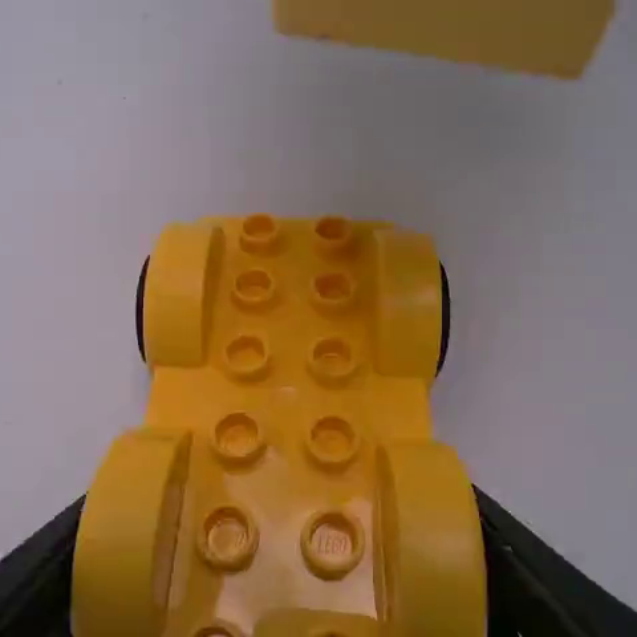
[INFO] gripper line to the paler yellow block located at 283,500, vertical (wrist cam): 1.3 centimeters up.
[INFO] measured depth of the paler yellow block located at 283,500: 7.9 centimeters.
